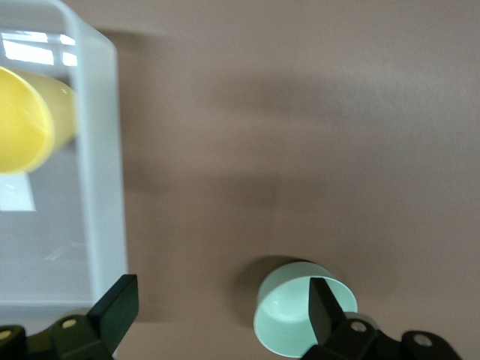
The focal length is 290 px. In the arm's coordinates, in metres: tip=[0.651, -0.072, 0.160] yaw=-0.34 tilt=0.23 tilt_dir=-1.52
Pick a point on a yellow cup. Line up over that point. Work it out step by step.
Yellow cup: at (37, 116)
Where the gripper would land: (219, 196)
Offset right in the image ≈ -0.167 m
Offset up in the image ≈ 0.091 m
Image right, in the arm's axes = (cos(yaw), sin(yaw)) = (cos(-0.34), sin(-0.34)) = (0.943, -0.333)
Image up, in the arm's axes = (-sin(yaw), cos(yaw)) = (0.333, 0.943)
Move = offset right × image right + offset up × image up = -0.167 × (0.943, -0.333) + 0.091 × (0.333, 0.943) = (-0.127, 0.141) m
Goal = tip + move = (0.651, -0.072) + (-0.127, 0.141) = (0.524, 0.069) m
Length of the move = √((-0.127)² + 0.141²) = 0.190 m
Already lined up (within 0.02 m)? 0.190 ≥ 0.02, so no
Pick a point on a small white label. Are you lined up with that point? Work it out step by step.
Small white label: at (16, 189)
Where the gripper would land: (219, 196)
Offset right in the image ≈ -0.209 m
Offset up in the image ≈ 0.017 m
Image right, in the arm's axes = (cos(yaw), sin(yaw)) = (cos(-0.34), sin(-0.34)) = (0.943, -0.333)
Image up, in the arm's axes = (-sin(yaw), cos(yaw)) = (0.333, 0.943)
Move = offset right × image right + offset up × image up = -0.209 × (0.943, -0.333) + 0.017 × (0.333, 0.943) = (-0.191, 0.086) m
Goal = tip + move = (0.651, -0.072) + (-0.191, 0.086) = (0.460, 0.014) m
Length of the move = √((-0.191)² + 0.086²) = 0.209 m
Lined up (within 0.02 m)? 0.209 ≥ 0.02, so no
